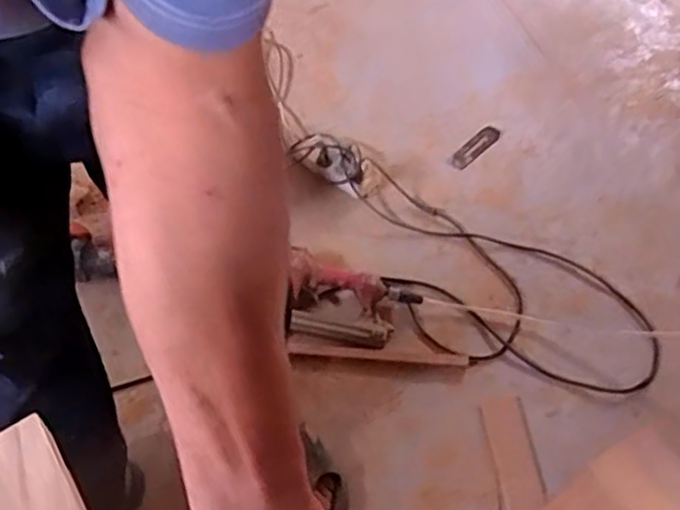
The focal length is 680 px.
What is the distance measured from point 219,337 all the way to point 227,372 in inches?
0.77

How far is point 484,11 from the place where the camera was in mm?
2023

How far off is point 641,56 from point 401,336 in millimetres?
1225

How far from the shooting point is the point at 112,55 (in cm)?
30.2

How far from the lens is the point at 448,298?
130.1 centimetres

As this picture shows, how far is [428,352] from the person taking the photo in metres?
1.202

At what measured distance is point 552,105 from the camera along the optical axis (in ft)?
5.600

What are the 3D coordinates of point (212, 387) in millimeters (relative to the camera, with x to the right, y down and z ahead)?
(-65, 67, 345)

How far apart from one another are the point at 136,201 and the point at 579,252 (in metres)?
1.240

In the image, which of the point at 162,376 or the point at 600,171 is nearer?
the point at 162,376

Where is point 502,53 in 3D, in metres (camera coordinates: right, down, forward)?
(0.450, -0.558, 1.877)

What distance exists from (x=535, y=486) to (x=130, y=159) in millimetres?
924

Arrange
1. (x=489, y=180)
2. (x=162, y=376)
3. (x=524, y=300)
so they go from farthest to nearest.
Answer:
(x=489, y=180) > (x=524, y=300) > (x=162, y=376)

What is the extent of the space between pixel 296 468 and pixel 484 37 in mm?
1797

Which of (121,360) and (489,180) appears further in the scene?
(489,180)

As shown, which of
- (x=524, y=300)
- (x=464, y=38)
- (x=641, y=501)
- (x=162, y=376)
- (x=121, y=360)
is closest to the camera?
(x=162, y=376)

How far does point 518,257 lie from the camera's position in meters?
1.366

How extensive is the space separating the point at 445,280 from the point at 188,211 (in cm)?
105.9

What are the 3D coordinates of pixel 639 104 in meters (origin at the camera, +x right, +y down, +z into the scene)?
(0.761, -0.382, 1.722)

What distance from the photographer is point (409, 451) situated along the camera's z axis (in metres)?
1.084

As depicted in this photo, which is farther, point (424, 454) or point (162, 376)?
point (424, 454)

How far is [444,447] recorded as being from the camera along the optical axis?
1.087 metres

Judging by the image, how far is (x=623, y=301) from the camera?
129.6 cm
